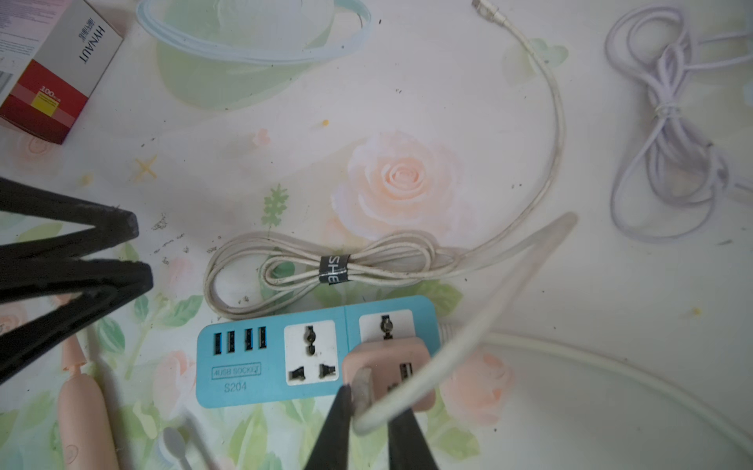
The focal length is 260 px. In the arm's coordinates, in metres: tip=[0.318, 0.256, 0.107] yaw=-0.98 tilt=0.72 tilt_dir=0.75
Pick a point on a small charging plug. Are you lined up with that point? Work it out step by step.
Small charging plug: at (395, 358)
Where the gripper would land if lowered vertically: (371, 395)
Gap right in the image: about 0.008 m
Gap up in the image: about 0.010 m
Image right, in the arm's axes = (cos(yaw), sin(yaw)) = (cos(-0.98), sin(-0.98)) = (0.557, -0.830)
Image up, in the arm's axes = (-sin(yaw), cos(yaw)) = (0.830, 0.557)
Move = gap right * image right + gap up * image up = 0.008 * (0.557, -0.830) + 0.010 * (0.830, 0.557) = (0.013, -0.001) m
New position = tip + move = (0.318, 0.256) + (0.013, -0.001) = (0.331, 0.255) m
Distance to move = sqrt(0.013^2 + (-0.001)^2) = 0.013 m
Lined up (within 0.02 m)? 0.013 < 0.02, so yes
